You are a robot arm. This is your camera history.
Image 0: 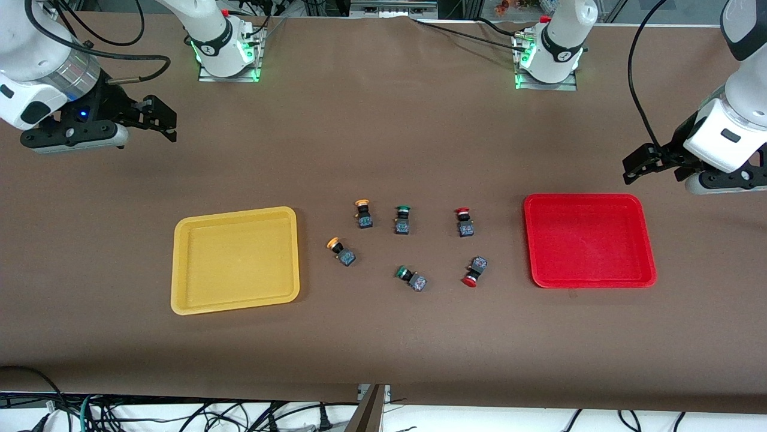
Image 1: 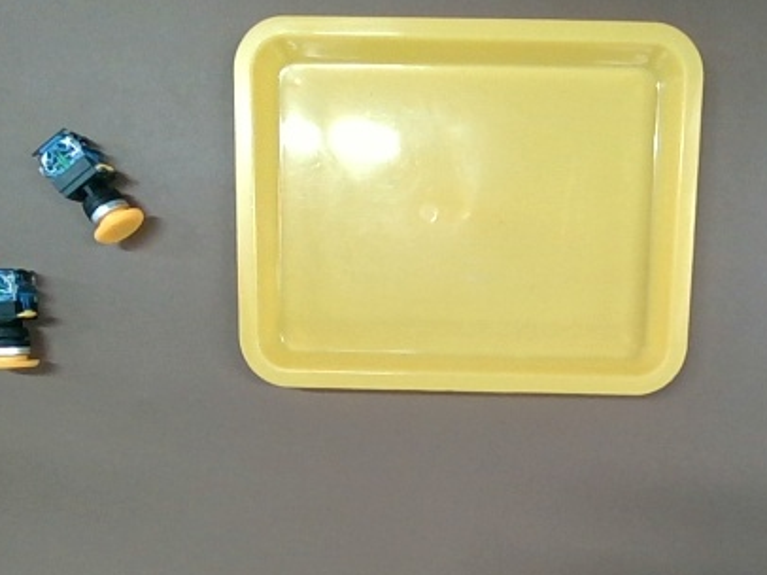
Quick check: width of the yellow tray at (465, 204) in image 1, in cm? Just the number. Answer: 33.9
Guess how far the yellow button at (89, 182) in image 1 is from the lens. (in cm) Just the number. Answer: 53.7
